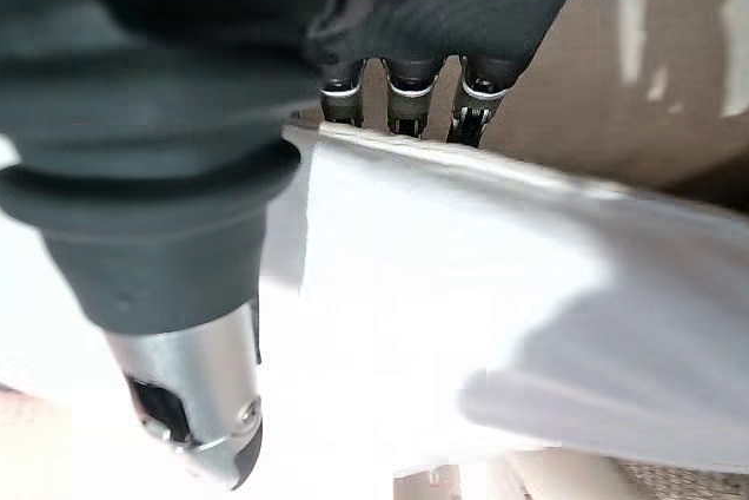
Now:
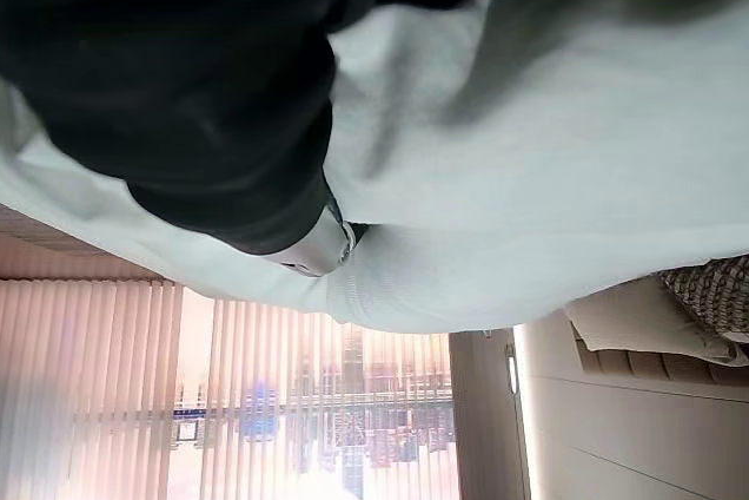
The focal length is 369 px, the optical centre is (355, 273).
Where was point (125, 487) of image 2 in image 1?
out of view
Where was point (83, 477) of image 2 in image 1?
out of view
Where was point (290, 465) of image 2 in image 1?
out of view
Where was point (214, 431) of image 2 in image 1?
out of view
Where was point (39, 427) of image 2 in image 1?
out of view
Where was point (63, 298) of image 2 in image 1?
out of view
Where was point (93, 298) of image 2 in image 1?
out of view
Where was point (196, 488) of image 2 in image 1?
out of view
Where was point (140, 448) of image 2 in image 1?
out of view
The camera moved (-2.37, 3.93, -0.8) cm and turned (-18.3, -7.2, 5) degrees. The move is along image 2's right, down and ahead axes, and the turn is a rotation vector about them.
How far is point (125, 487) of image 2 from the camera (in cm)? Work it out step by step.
Same point in image 1: out of view, so can't triangulate
Depth ≈ 183.2 cm
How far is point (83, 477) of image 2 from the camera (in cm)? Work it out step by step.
Same point in image 1: out of view, so can't triangulate
Depth ≈ 178.8 cm
